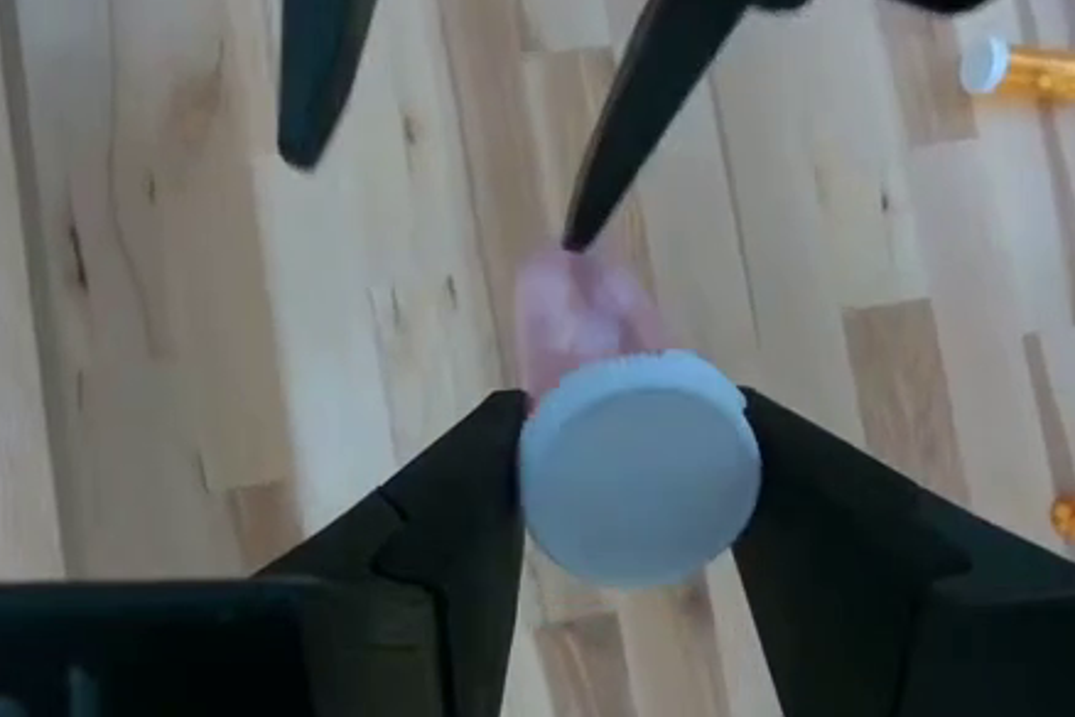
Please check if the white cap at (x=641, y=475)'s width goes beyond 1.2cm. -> yes
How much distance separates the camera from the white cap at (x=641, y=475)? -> 8.5cm
